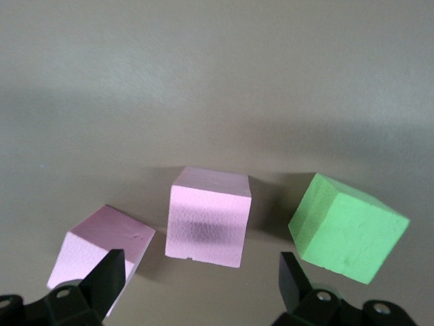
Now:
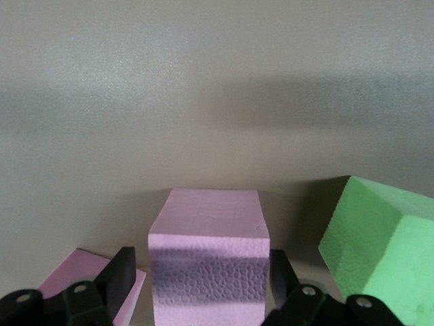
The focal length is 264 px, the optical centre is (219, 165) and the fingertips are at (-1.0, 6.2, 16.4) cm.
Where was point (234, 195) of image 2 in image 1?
[230, 175]
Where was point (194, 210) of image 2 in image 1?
[202, 179]
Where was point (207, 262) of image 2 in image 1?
[208, 209]
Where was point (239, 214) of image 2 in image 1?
[232, 185]
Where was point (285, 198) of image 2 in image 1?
[267, 184]
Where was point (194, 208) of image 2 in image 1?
[202, 177]
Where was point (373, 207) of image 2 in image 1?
[324, 191]
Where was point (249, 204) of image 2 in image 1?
[241, 181]
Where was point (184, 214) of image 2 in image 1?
[195, 180]
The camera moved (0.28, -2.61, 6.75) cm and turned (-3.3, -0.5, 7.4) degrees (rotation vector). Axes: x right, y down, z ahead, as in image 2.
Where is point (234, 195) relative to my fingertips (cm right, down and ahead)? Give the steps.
Match in image 1: (230, 175)
Lens distortion: small
Without the rotation = (230, 175) rotated by (3.3, 0.5, -7.4) degrees = (233, 158)
Parallax in y = 158 - 195 = -37 px
Pixels from centre = 158 - 165 = -7 px
Depth = (focal length · move down - pixels from centre · move ahead) / parallax = (264 · (-2.61) - (-7) · 6.75) / (-37) = (-689.04 - (-47.25)) / (-37) = -641.79 / (-37) = 17.3 cm
Right of the camera = (x - centre x) · depth / focal length = (234 - 219) · 17.3 / 264 = 1.0 cm
Down from the camera = (y - centre y) · depth / focal length = (195 - 165) · 17.3 / 264 = 2.0 cm
From the fingertips = (right, down, depth) - fingertips = (1.0, 2.0, 17.3) - (-1.0, 6.2, 16.4) = (2.0, -4.2, 0.9) cm
Between the fingers? no
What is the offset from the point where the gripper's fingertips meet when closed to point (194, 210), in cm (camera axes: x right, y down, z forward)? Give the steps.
Match in image 1: (202, 179)
Lens distortion: small
Without the rotation = (202, 179) rotated by (3.3, 0.5, -7.4) degrees = (205, 166)
Parallax in y = 166 - 210 = -44 px
Pixels from centre = 166 - 165 = 1 px
Depth = (focal length · move down - pixels from centre · move ahead) / parallax = (264 · (-2.61) - 1 · 6.75) / (-44) = (-689.04 - 6.75) / (-44) = -695.79 / (-44) = 15.8 cm
Right of the camera = (x - centre x) · depth / focal length = (194 - 219) · 15.8 / 264 = -1.5 cm
Down from the camera = (y - centre y) · depth / focal length = (210 - 165) · 15.8 / 264 = 2.7 cm
From the fingertips = (right, down, depth) - fingertips = (-1.5, 2.7, 15.8) - (-1.0, 6.2, 16.4) = (-0.5, -3.5, -0.6) cm
Between the fingers? no
